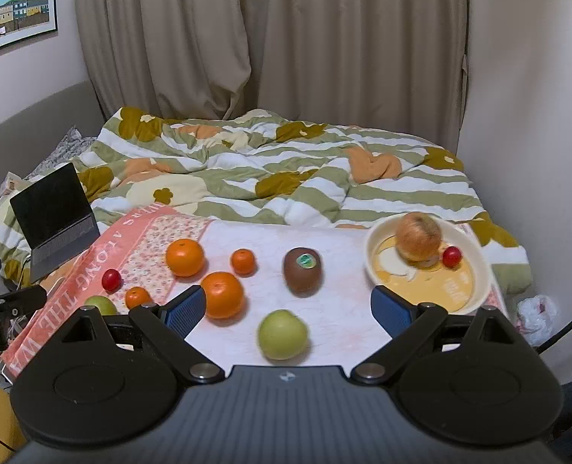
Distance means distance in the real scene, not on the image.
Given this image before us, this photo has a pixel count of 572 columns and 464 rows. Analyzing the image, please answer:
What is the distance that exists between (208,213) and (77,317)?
746mm

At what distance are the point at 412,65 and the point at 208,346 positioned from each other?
150.1cm

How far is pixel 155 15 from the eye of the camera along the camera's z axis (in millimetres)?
1015

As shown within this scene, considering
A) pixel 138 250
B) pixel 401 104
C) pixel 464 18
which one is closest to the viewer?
pixel 138 250

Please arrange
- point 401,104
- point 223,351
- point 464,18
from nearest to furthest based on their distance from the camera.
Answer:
point 223,351, point 464,18, point 401,104

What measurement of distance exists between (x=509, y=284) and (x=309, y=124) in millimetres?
1166

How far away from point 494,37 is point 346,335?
126.3cm

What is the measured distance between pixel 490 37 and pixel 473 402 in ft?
4.46

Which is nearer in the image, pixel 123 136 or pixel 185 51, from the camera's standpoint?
pixel 123 136

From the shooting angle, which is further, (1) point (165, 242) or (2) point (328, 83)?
(2) point (328, 83)

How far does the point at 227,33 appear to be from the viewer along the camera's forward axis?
3.539ft

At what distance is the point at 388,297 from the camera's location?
0.12m

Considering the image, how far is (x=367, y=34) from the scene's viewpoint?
1079 mm

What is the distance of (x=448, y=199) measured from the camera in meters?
0.81

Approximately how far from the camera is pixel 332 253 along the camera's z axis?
0.42m

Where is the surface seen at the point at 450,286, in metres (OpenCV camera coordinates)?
(0.234, 0.079, 0.349)

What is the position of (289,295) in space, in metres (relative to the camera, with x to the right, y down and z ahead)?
(0.004, 0.083, 0.362)

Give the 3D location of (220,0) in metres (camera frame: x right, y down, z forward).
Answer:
(-0.306, -1.078, 0.963)

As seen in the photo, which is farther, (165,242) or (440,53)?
(440,53)

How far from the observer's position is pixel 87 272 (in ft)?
1.24

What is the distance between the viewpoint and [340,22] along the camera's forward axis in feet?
3.50

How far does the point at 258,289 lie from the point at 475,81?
132.4 cm

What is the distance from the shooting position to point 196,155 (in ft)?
3.40
